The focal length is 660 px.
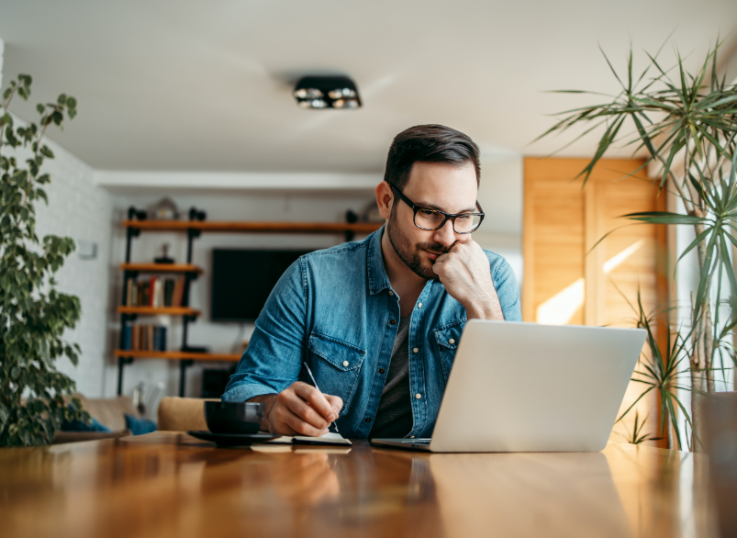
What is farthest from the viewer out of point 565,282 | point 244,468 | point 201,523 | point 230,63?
point 565,282

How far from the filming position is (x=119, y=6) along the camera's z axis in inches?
123

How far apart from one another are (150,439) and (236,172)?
506 cm

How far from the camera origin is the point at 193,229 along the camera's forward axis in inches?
245

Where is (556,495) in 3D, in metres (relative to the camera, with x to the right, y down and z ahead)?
(0.16, 0.19, 0.55)

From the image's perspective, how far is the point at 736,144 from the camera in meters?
2.26

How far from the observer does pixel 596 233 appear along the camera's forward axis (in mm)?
5171

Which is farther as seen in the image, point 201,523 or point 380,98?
point 380,98

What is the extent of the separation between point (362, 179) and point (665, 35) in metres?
2.99

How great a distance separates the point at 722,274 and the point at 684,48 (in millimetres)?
1653

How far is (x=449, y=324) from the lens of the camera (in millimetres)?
1524

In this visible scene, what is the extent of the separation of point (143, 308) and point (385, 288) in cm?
495

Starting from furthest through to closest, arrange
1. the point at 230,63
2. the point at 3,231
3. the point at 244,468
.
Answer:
the point at 230,63 > the point at 3,231 > the point at 244,468

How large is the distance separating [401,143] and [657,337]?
4.01 meters

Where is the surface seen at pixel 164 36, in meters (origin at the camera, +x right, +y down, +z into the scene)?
(-1.06, -1.21, 3.39)

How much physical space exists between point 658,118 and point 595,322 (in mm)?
1556

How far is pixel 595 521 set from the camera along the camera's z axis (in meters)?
0.43

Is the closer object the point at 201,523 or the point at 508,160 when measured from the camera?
the point at 201,523

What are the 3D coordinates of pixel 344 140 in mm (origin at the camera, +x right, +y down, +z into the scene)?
(-181, -967, 4950)

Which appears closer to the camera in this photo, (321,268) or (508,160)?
(321,268)

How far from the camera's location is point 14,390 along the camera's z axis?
10.4 feet

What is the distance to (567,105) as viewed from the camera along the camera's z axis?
4.18 m

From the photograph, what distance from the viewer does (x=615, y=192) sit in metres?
5.21
